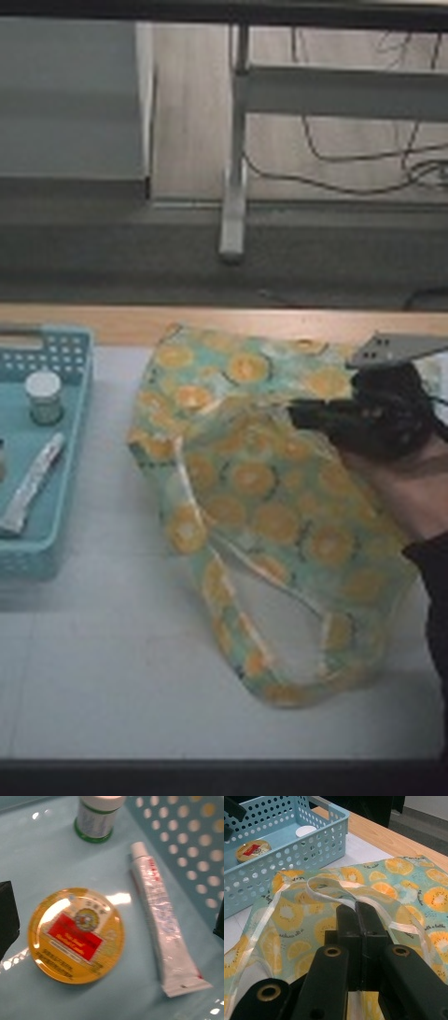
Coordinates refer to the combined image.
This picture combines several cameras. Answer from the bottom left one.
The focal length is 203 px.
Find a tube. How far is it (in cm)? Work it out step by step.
Location: (162, 927)
Endpoints: (131, 866), (190, 992)
Span in the image = √((190 - 131)² + (992 - 866)²) = 139 px
True span ≈ 11.3 cm
Distance from the camera = focal length · true span / span in the image = 203 · 11.3 / 139 = 16.5 cm
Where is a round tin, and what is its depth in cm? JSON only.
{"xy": [76, 935], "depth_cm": 14.4}
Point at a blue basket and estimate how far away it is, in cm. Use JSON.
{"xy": [195, 838], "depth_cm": 16.2}
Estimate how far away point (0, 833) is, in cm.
18.9
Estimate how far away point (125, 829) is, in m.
0.210
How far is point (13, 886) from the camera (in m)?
0.175
